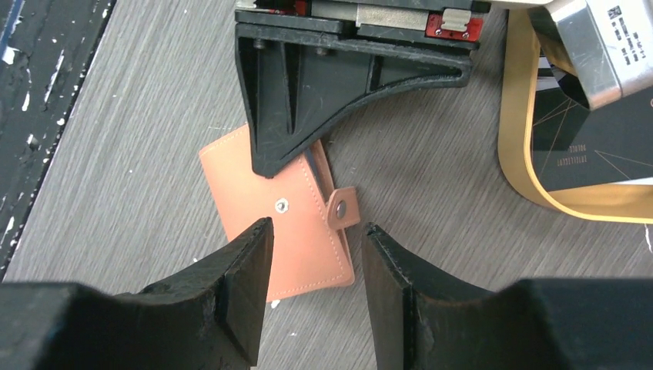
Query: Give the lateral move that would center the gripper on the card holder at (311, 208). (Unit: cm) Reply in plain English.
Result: 0.3 cm to the left, roughly.
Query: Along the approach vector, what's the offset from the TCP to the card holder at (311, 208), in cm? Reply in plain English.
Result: Roughly 3.3 cm ahead of the tips.
